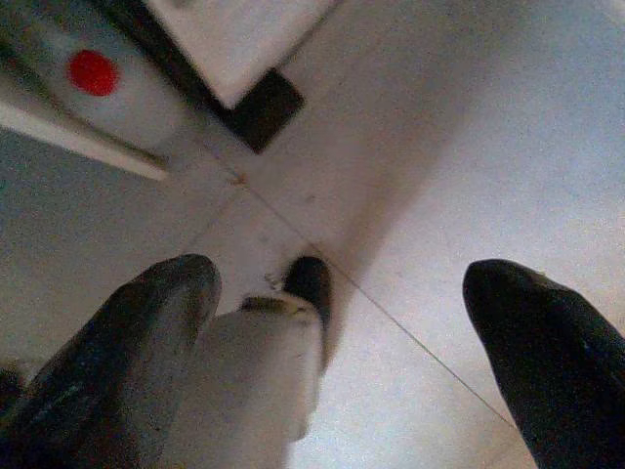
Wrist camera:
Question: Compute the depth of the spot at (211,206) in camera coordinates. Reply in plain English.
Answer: The camera is separated from the spot at (211,206) by 60.9 centimetres.

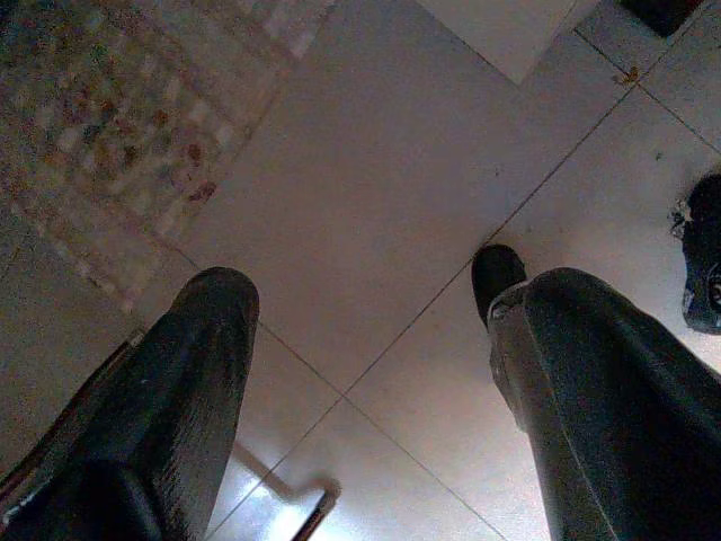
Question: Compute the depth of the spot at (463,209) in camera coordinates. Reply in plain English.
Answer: The camera is separated from the spot at (463,209) by 60.5 centimetres.

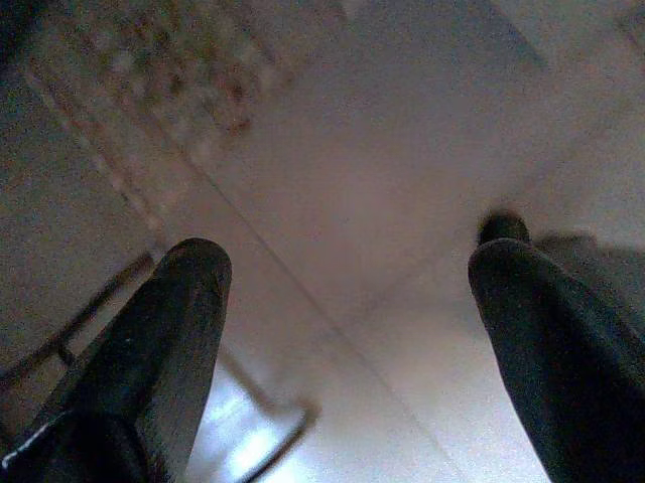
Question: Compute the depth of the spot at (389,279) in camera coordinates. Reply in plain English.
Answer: The camera is separated from the spot at (389,279) by 62.8 centimetres.

